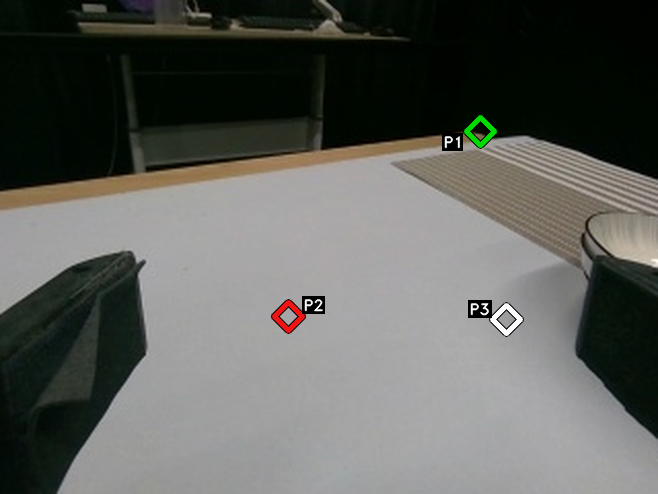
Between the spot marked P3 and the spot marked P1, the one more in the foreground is the spot marked P3.
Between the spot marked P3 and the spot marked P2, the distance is 144 mm.
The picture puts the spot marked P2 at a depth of 284 mm.
